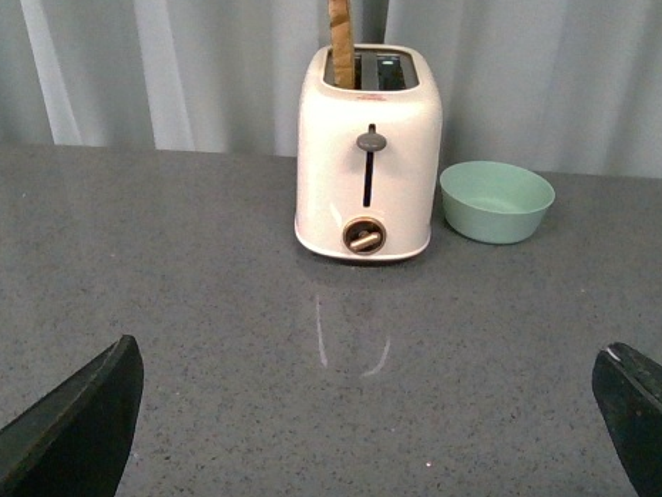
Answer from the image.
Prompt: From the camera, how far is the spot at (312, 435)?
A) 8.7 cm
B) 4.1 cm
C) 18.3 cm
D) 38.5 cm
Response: D

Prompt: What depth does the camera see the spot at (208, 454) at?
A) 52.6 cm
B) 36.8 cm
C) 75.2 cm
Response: B

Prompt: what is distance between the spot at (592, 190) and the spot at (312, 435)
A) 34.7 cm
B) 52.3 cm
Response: B

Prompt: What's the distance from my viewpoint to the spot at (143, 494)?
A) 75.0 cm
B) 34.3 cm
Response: B

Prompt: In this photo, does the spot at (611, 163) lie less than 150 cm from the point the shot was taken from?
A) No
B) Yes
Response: B

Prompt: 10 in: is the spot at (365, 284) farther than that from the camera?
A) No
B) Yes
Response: B

